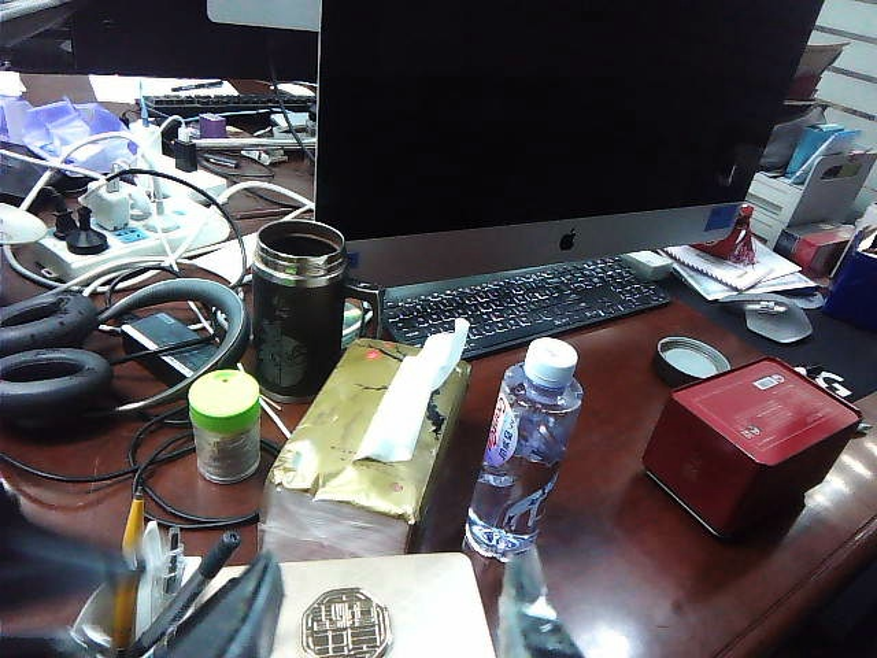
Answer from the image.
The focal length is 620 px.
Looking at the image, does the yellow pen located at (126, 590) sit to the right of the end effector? no
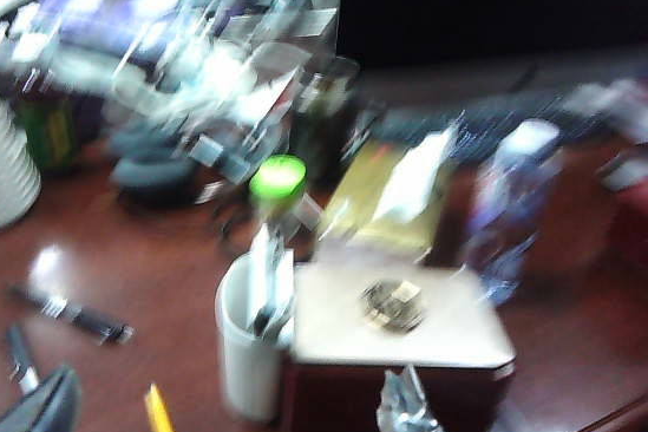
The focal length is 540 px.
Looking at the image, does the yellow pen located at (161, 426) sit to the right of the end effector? no
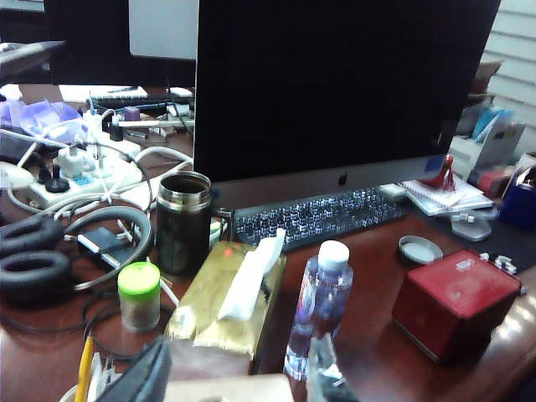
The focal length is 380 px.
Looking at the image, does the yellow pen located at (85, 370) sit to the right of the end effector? no
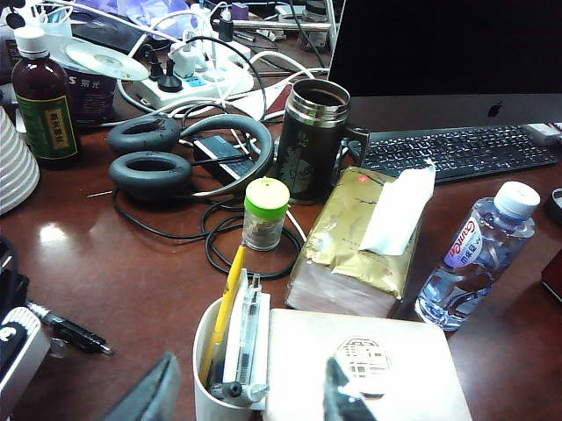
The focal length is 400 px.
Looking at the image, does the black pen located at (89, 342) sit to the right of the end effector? no
